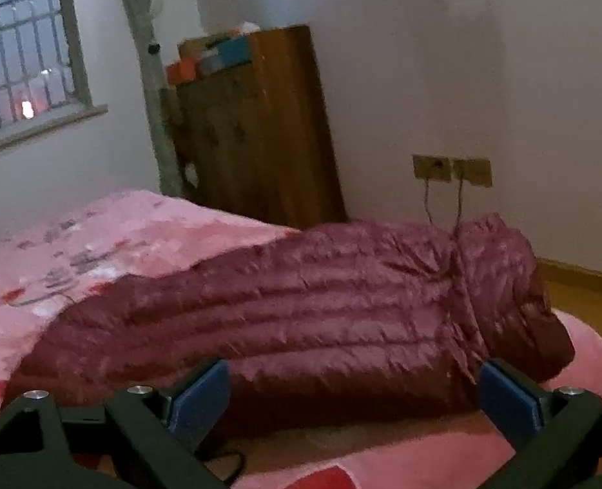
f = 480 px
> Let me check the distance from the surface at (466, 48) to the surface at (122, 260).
106 centimeters
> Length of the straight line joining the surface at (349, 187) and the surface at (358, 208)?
9 centimeters
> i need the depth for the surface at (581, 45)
94 centimeters
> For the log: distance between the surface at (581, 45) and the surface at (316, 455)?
113 centimeters
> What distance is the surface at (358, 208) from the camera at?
191 centimeters
